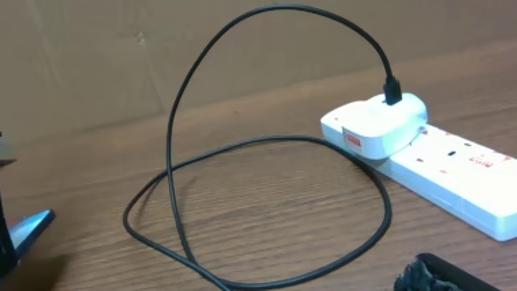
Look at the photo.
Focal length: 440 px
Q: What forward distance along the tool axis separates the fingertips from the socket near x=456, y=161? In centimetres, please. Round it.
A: 22 centimetres.
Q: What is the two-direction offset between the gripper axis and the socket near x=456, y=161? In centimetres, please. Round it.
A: Right 20 centimetres, down 10 centimetres.
